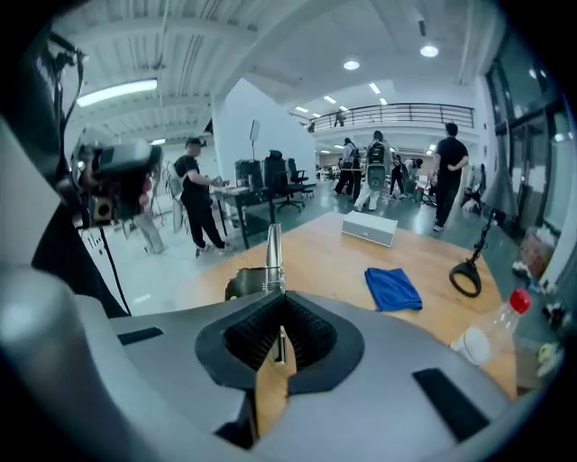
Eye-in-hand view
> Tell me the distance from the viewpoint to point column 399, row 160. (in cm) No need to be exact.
272
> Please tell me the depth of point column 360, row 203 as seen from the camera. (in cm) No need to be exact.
225
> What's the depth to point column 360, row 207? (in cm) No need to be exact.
228
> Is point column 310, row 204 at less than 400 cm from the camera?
yes
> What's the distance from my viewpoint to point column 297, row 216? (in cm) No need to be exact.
243
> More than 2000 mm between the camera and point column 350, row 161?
yes
